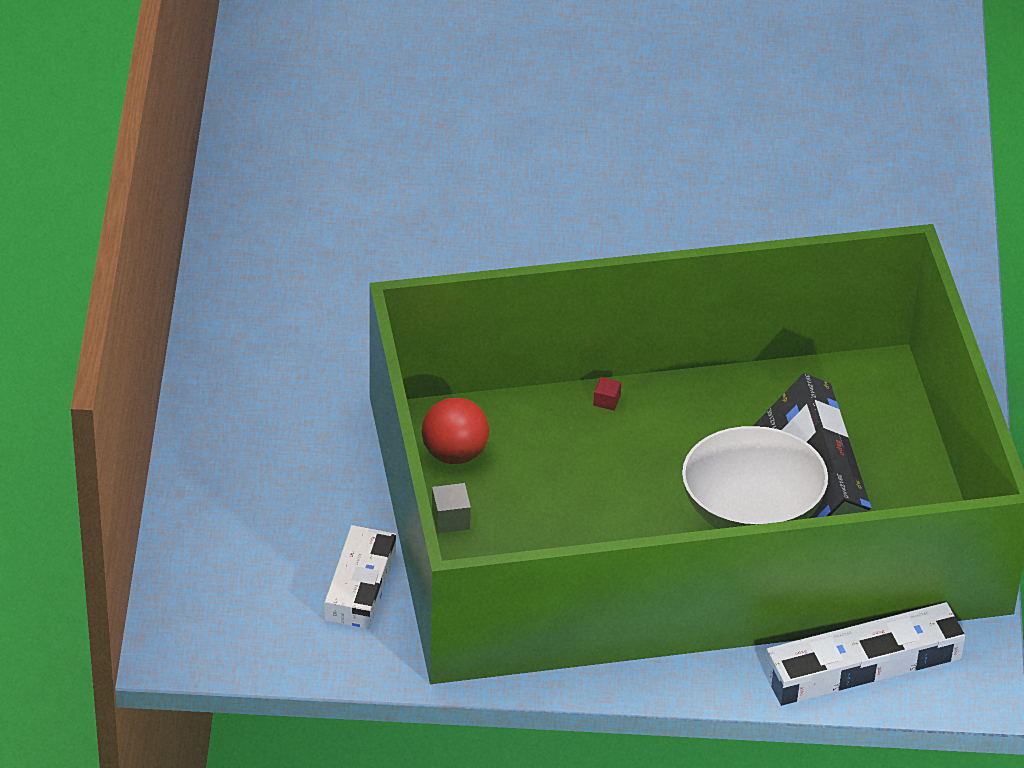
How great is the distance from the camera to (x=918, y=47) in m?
4.488

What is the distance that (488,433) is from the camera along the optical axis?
13.055 feet

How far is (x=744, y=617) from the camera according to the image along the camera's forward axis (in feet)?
12.495

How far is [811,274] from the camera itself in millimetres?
4037

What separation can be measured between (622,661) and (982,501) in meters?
0.393

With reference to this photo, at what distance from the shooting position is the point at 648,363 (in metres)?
4.091

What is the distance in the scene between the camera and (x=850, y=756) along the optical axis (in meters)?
4.904

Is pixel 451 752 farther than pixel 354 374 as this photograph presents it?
Yes

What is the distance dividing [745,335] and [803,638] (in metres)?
0.391

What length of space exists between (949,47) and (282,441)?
99.8cm

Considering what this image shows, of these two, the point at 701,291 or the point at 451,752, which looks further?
the point at 451,752

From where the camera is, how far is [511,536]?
12.902ft

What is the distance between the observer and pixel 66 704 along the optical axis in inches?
194.03

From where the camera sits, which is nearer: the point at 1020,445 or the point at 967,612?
the point at 967,612

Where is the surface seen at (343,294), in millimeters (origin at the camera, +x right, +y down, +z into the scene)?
(-184, -98, 4176)

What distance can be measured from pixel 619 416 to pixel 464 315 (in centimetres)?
20.6

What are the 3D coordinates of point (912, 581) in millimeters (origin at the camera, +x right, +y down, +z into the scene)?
(399, 197, 3815)
